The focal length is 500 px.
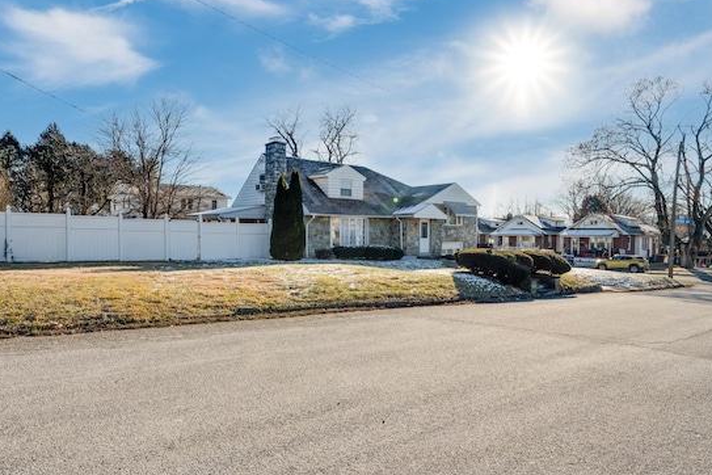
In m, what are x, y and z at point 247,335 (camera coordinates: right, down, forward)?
(-1.81, 1.62, 8.18)

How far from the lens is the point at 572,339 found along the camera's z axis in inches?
328

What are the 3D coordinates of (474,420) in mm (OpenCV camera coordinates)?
(1033, 1605, 4355)

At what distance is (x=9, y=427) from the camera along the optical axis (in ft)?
13.0

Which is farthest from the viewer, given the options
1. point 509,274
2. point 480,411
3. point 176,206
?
point 176,206

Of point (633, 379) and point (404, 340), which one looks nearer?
point (633, 379)

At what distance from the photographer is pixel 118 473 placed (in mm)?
3234

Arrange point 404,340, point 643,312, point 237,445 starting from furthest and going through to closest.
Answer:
point 643,312, point 404,340, point 237,445

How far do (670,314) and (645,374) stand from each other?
7281mm

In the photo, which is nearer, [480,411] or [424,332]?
[480,411]

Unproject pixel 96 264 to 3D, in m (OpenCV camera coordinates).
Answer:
(-9.28, 0.96, 17.57)

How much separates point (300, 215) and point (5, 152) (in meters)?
24.5

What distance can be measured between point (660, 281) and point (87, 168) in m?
34.8

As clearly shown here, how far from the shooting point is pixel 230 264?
63.4 ft

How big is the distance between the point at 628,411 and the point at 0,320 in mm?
8892

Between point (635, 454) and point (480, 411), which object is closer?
point (635, 454)

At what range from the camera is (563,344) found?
7.85 metres

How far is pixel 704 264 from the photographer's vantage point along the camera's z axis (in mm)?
48494

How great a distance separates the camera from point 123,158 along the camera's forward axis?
32.6 meters

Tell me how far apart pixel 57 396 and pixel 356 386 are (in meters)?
2.96

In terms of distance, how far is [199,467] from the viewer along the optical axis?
334cm

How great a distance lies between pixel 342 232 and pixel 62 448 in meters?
22.9

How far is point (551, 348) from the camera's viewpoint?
7520mm
